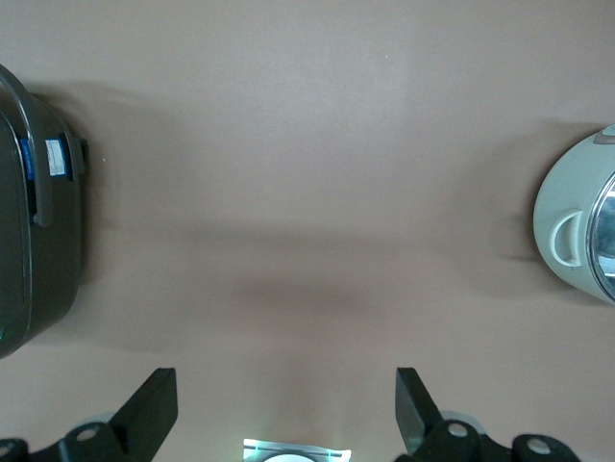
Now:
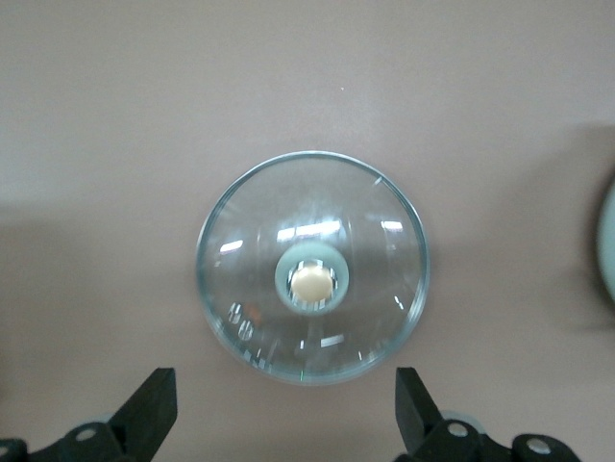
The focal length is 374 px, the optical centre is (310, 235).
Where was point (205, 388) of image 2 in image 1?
[249, 249]
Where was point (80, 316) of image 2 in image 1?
[173, 182]
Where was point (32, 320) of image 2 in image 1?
[139, 179]
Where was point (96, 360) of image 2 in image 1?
[178, 215]
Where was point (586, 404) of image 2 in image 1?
[502, 309]
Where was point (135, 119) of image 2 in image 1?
[237, 49]
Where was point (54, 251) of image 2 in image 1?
[163, 133]
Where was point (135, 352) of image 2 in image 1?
[206, 215]
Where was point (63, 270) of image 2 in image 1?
[167, 148]
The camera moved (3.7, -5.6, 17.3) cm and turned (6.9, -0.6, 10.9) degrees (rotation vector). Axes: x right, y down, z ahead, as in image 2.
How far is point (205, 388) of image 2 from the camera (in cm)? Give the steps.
Same point in image 1: (249, 249)
Lens distortion: small
Without the rotation = (249, 249) rotated by (-6.9, 0.6, -10.9) degrees = (260, 305)
Disparity in y = 305 - 388 = -83 px
Pixels from centre = 305 - 235 = 70 px
Depth = (focal length * move down - pixels from centre * move ahead) / disparity = (374 * (-5.6) - 70 * 17.3) / (-83) = (-2094.4 - 1211) / (-83) = -3305.4 / (-83) = 39.8 cm
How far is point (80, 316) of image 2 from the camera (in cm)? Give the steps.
Same point in image 1: (173, 182)
Lens distortion: small
Without the rotation = (173, 182) rotated by (-6.9, 0.6, -10.9) degrees = (175, 253)
Disparity in x = 175 - 80 = 95 px
Pixels from centre = 175 - 310 = -135 px
Depth = (focal length * move right - pixels from centre * move ahead) / disparity = (374 * 3.7 - (-135) * 17.3) / 95 = (1383.8 - (-2335.5)) / 95 = 3719.3 / 95 = 39.2 cm
